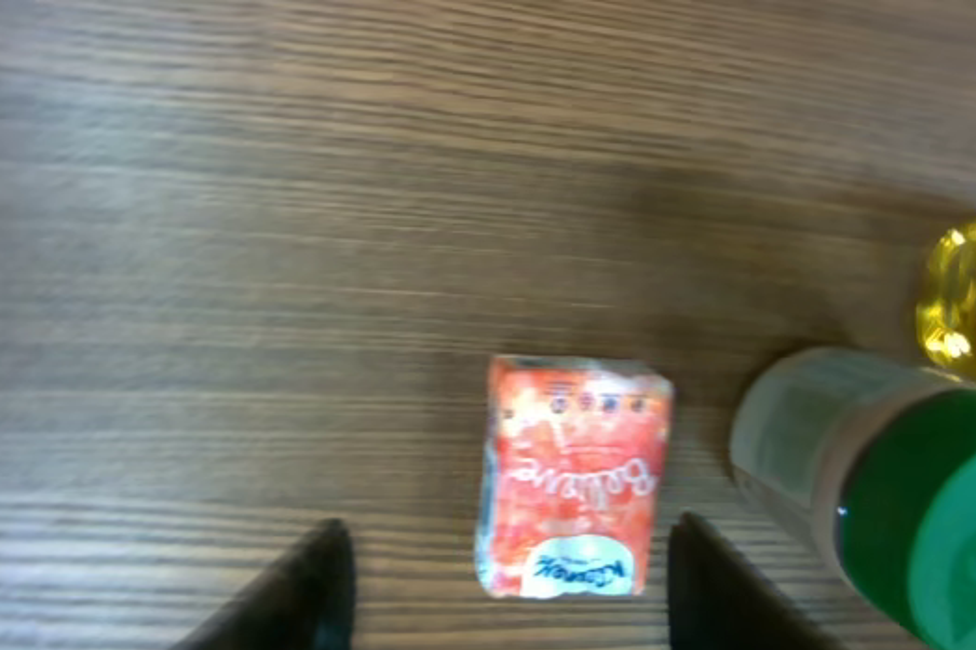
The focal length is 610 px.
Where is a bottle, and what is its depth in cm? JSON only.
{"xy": [928, 477], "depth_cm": 14.0}
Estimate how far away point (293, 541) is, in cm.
20.0
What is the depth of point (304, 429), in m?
0.19
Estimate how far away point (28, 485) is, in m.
0.18
